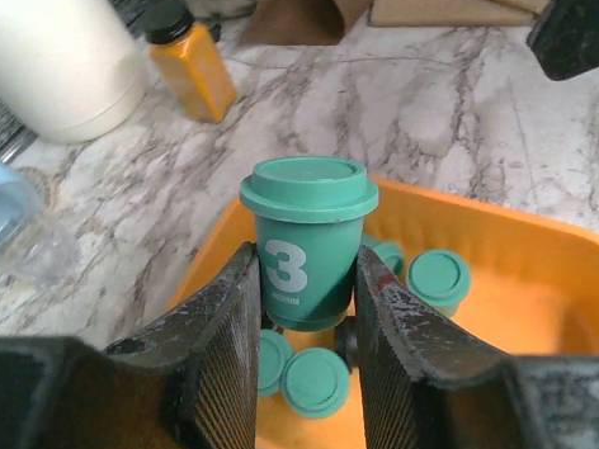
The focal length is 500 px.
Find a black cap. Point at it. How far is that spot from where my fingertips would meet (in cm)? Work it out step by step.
Where the fingertips would meet: at (295, 255), depth ≈ 15.0 cm
Black cap: at (166, 22), depth ≈ 38.4 cm
Ahead = object depth - fingertip depth = 38.4 - 15.0 = 23.4 cm
Right of the fingertips ≈ -11.0 cm
Down from the fingertips ≈ -15.3 cm
Straight-line distance = sqrt(ahead^2 + right^2 + down^2) = sqrt(23.4^2 + (-11.0)^2 + (-15.3)^2) = 30.0 cm
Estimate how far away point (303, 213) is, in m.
0.117
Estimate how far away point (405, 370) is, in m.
0.066
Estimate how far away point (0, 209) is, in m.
0.381
